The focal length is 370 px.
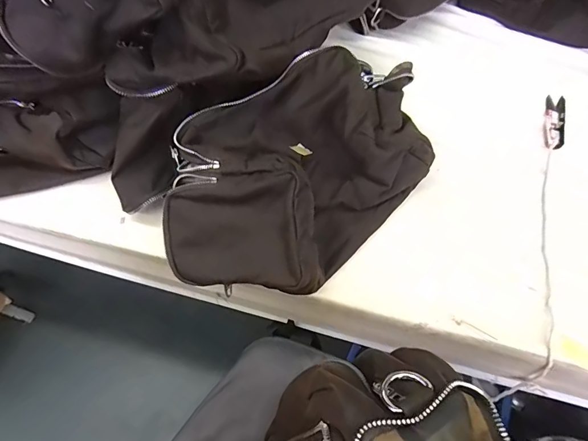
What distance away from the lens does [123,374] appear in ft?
3.659

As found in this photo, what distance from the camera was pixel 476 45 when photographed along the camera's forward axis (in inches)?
22.29

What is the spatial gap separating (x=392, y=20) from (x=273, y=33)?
0.898ft

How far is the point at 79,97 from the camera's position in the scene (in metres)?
0.389

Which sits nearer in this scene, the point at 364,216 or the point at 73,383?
the point at 364,216

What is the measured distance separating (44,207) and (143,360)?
0.831m

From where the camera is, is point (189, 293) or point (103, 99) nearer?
point (103, 99)

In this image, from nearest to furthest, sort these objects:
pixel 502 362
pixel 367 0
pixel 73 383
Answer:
pixel 502 362 < pixel 367 0 < pixel 73 383

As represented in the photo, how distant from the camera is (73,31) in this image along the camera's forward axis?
307mm

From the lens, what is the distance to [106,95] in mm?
390

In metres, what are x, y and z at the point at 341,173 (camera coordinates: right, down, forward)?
(0.049, -0.049, 0.386)

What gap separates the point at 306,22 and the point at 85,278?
37.09 inches

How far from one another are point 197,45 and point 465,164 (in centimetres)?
33.5

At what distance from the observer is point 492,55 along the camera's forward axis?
0.554 meters

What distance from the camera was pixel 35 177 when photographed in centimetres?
42.5

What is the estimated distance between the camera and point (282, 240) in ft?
1.009

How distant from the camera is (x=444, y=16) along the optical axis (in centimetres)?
60.5

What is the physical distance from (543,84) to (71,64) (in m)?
0.569

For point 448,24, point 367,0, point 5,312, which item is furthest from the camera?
point 5,312

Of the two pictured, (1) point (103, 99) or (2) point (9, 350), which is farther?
(2) point (9, 350)

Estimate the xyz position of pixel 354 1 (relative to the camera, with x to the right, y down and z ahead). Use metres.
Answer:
(0.072, -0.259, 0.442)

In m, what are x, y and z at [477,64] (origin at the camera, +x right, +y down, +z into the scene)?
(0.271, -0.231, 0.550)

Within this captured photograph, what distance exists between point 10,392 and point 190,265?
3.378 ft
